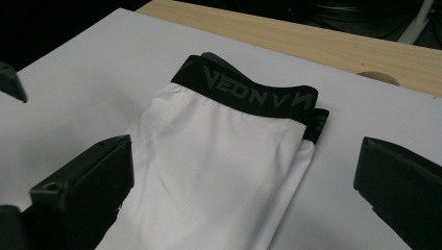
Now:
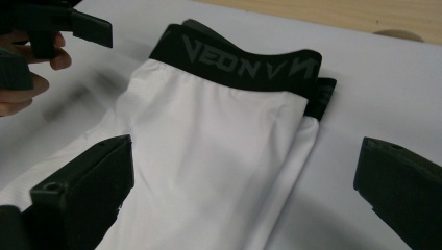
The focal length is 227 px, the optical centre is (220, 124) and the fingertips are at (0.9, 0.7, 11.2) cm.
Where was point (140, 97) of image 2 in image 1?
[162, 115]
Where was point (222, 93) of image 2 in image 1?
[235, 116]
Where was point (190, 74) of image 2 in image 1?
[208, 98]
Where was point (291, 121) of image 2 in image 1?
[292, 143]
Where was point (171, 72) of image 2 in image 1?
[191, 95]
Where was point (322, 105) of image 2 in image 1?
[317, 131]
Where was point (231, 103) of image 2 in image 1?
[243, 125]
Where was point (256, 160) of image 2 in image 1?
[264, 173]
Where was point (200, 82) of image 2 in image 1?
[217, 106]
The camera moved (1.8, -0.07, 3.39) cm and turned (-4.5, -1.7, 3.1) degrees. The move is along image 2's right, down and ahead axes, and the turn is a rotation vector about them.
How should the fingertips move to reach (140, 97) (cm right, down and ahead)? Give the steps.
In image 1: (162, 115)
Lens distortion: small
Without the rotation = (162, 115) rotated by (4.5, 1.7, -3.1) degrees = (168, 100)
Shift in x = 168 - 140 = 28 px
Pixels from centre = 168 - 220 = -52 px
Depth = (focal length * move right - pixels from centre * move ahead) / shift = (227 * 1.8 - (-52) * 3.39) / 28 = (408.6 - (-176.28)) / 28 = 584.88 / 28 = 20.9 cm
Right of the camera = (x - centre x) * depth / focal length = (140 - 220) * 20.9 / 227 = -7.4 cm
Down from the camera = (y - centre y) * depth / focal length = (97 - 124) * 20.9 / 227 = -2.5 cm
Offset = (right, down, depth) - fingertips = (-7.4, -2.5, 20.9) - (0.9, 0.7, 11.2) = (-8.3, -3.2, 9.7) cm
Between the fingers? no
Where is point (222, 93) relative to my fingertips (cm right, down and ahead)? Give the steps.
In image 1: (235, 116)
Lens distortion: small
Without the rotation = (235, 116) rotated by (4.5, 1.7, -3.1) degrees = (241, 97)
Shift in x = 241 - 222 = 19 px
Pixels from centre = 241 - 220 = 21 px
Depth = (focal length * move right - pixels from centre * move ahead) / shift = (227 * 1.8 - 21 * 3.39) / 19 = (408.6 - 71.19) / 19 = 337.41 / 19 = 17.8 cm
Right of the camera = (x - centre x) * depth / focal length = (222 - 220) * 17.8 / 227 = 0.2 cm
Down from the camera = (y - centre y) * depth / focal length = (93 - 124) * 17.8 / 227 = -2.4 cm
Offset = (right, down, depth) - fingertips = (0.2, -2.4, 17.8) - (0.9, 0.7, 11.2) = (-0.7, -3.1, 6.6) cm
Between the fingers? no
